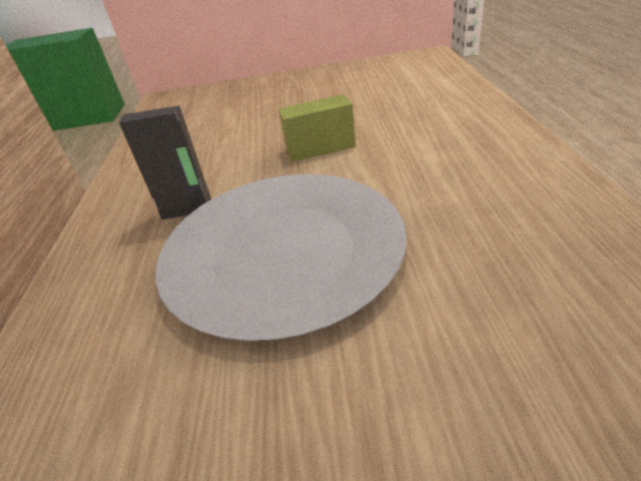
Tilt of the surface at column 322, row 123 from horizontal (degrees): 90 degrees
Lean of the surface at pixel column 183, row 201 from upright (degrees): 0 degrees
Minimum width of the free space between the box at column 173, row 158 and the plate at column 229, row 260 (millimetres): 4 mm
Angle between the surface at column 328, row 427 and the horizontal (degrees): 0 degrees
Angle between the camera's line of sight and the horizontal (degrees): 39 degrees
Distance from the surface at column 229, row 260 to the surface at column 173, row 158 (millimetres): 135 mm
